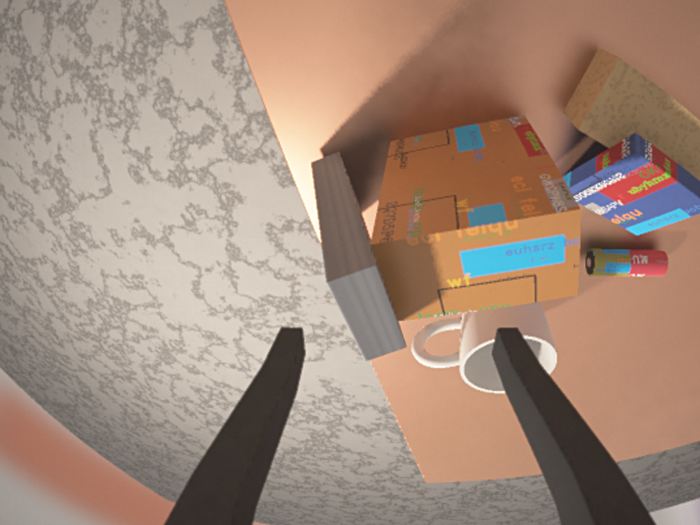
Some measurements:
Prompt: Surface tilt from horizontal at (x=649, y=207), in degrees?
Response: Around 37 deg.

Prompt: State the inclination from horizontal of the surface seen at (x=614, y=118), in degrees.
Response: Around 0 deg.

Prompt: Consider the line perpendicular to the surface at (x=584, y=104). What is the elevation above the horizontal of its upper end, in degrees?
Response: Around 1 deg.

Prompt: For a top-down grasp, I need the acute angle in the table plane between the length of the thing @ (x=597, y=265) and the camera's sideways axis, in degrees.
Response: Around 6 deg.

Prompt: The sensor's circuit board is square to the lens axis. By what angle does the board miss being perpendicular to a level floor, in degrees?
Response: Around 49 deg.

